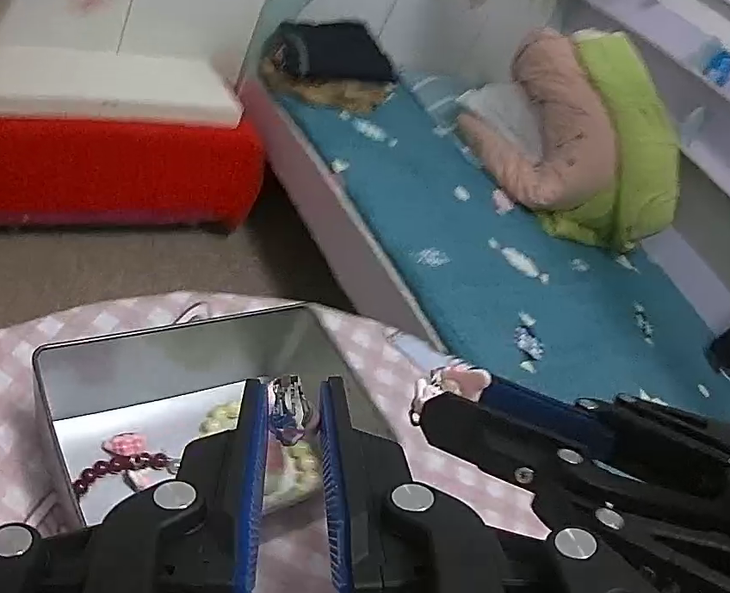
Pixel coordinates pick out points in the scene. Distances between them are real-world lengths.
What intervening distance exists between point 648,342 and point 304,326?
1248mm

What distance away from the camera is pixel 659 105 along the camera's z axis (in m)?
1.386

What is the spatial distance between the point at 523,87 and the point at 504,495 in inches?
57.32

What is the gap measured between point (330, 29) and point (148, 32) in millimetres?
507

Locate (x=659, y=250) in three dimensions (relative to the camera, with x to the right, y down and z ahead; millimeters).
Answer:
(1049, -145, 1676)

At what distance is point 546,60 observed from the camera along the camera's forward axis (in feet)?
4.597

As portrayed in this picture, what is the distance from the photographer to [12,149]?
91.7 centimetres

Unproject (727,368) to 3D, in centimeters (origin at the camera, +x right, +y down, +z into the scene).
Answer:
(110.2, 23.2, 132.7)

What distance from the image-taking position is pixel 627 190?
135.1 cm

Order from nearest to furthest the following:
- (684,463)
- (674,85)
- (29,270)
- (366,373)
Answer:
(684,463)
(366,373)
(29,270)
(674,85)

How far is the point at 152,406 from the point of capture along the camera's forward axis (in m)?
0.266

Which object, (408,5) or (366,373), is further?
(408,5)

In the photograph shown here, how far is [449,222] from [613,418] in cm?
105.6

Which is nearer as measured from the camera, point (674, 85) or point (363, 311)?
point (363, 311)

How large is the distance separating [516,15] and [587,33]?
49.6 cm

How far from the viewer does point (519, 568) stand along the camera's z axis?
72 mm

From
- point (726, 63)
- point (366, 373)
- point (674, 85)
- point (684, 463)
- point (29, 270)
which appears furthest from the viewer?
point (674, 85)

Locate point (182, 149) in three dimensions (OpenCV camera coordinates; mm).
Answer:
(-426, -345, 1165)

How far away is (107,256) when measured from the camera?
123.0 cm

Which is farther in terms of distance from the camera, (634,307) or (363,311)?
(634,307)

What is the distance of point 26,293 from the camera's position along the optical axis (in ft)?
3.426

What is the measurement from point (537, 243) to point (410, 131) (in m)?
0.484

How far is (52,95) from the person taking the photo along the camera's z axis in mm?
951
